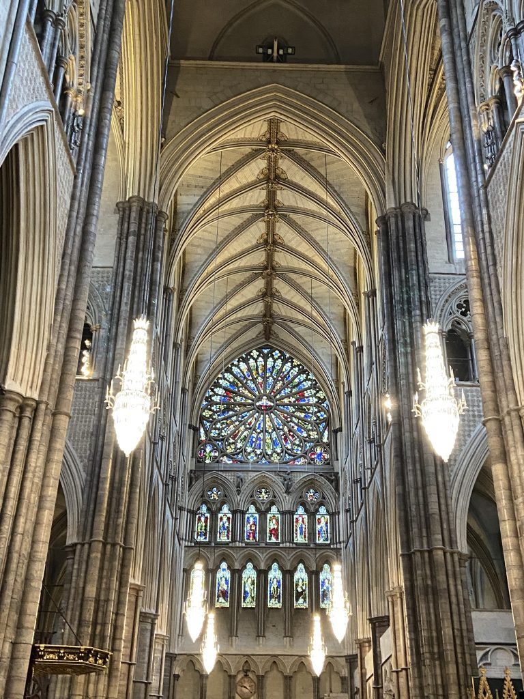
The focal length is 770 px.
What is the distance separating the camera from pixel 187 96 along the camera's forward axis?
864 inches

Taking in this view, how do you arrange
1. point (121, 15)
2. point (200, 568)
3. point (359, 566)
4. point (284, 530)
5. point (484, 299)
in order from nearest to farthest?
point (484, 299) < point (121, 15) < point (200, 568) < point (359, 566) < point (284, 530)

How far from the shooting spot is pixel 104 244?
19188 millimetres

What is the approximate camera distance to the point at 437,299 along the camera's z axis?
1897 cm

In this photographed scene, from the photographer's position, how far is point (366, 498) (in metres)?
24.5

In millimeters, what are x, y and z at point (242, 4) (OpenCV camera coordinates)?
(-565, -10015, 22391)

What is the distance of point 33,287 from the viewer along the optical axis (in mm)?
10383

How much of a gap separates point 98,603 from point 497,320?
356 inches

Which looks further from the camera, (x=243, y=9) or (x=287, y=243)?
(x=287, y=243)

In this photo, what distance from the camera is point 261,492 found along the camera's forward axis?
32.5m

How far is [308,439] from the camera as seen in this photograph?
33.7 metres

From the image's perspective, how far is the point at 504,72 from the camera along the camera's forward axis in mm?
11375

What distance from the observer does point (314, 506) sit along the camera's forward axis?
32.2 meters

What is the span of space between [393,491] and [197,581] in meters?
5.71

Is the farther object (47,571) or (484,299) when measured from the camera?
(47,571)

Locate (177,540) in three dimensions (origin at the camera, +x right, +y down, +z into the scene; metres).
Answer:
(-3.21, 7.27, 29.41)

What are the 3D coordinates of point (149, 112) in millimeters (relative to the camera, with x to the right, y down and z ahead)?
(-2920, -6151, 20062)

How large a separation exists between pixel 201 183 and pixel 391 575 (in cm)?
1348

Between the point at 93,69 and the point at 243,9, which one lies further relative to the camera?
the point at 243,9

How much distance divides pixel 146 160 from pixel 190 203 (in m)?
4.90

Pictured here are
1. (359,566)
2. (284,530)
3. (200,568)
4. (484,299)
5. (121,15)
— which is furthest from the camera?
(284,530)

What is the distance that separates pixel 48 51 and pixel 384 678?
17.1m

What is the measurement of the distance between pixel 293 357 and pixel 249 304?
13.6 ft
